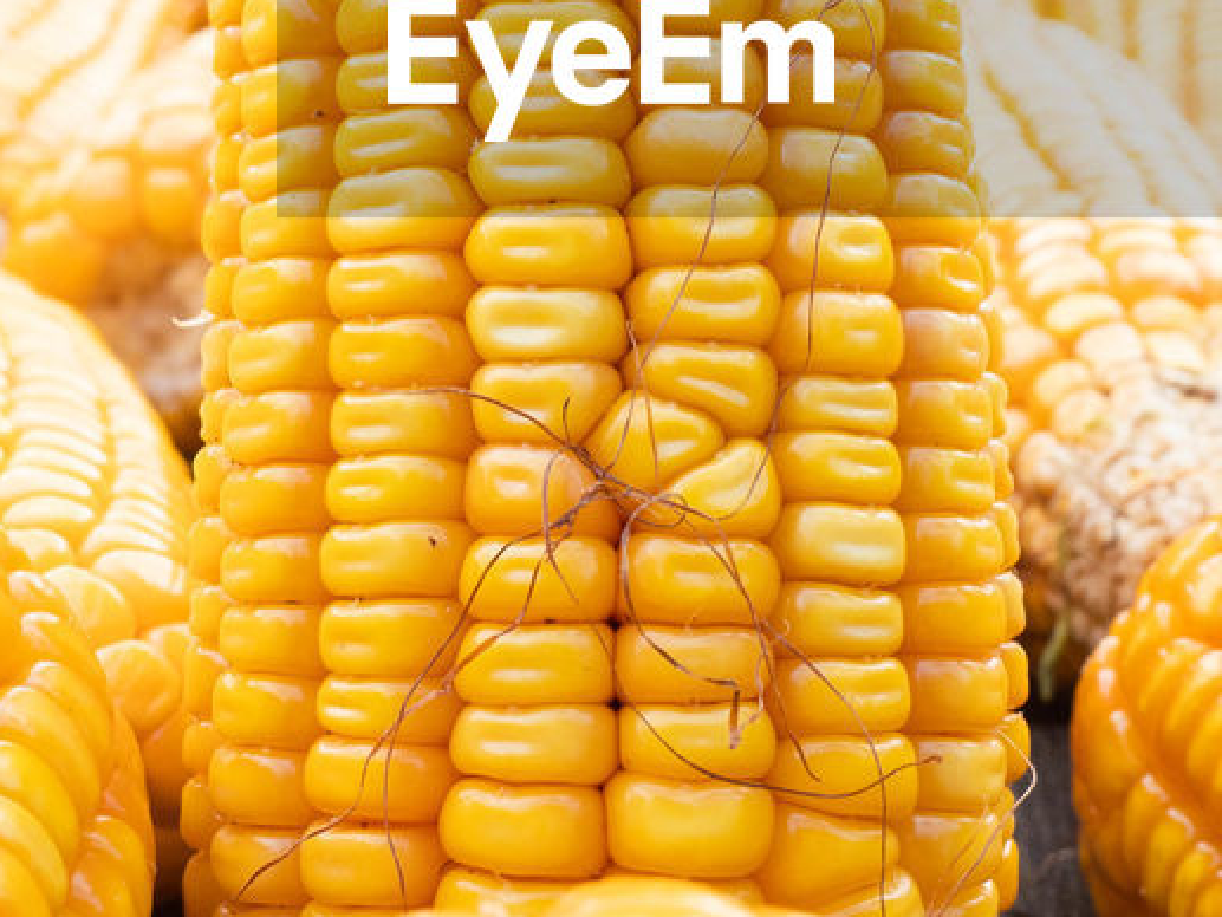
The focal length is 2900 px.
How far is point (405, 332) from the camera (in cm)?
19.3
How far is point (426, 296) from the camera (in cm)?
19.3
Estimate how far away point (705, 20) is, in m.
0.19
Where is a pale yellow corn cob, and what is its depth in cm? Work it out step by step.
Pixel: (1128, 332)
Opposite edges: (1069, 684), (1074, 29)
Span in pixels = sqrt((1074 - 1069)**2 + (684 - 29)**2) = 655 px
Actual span ~ 6.4 cm
Distance = focal length * actual span / span in pixels = 2900 * 6.4 / 655 = 28.3 cm
